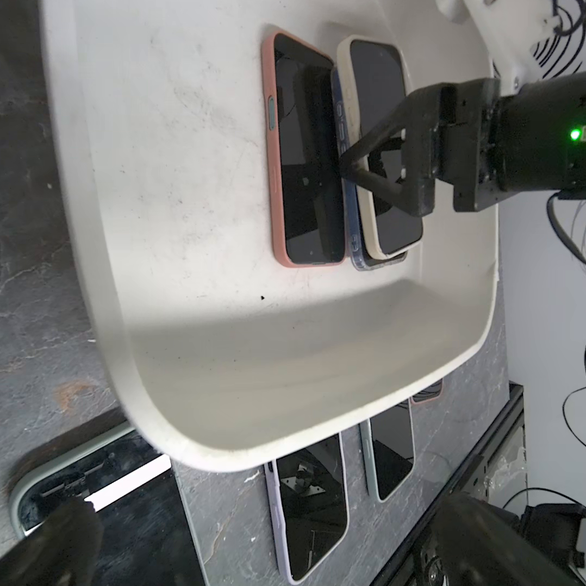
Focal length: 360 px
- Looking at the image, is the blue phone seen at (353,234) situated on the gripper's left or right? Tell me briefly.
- Going by the photo, right.
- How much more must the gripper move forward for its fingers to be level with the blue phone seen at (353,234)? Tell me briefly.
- I'd say 0.227 meters.
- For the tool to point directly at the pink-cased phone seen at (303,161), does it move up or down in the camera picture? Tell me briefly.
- Up in the wrist-cam view.
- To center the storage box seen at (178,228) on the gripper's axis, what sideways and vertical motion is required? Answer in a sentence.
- The gripper should go 0.051 meters to the left and 0.029 meters up.
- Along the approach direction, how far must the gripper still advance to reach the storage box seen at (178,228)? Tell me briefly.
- 0.144 meters from the fingertips.
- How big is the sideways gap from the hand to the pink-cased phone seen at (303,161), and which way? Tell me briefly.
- 0.027 meters to the right.
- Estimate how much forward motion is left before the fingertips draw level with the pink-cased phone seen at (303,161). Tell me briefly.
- The pink-cased phone seen at (303,161) is 0.217 meters ahead.
